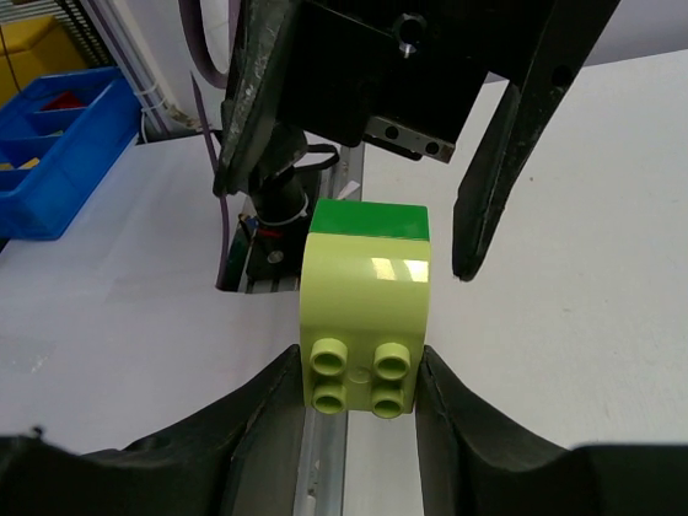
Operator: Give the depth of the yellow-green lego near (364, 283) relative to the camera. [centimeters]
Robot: roughly 11.7 cm
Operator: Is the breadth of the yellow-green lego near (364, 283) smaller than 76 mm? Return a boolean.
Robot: true
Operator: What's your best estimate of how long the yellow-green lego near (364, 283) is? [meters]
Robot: roughly 0.058 m
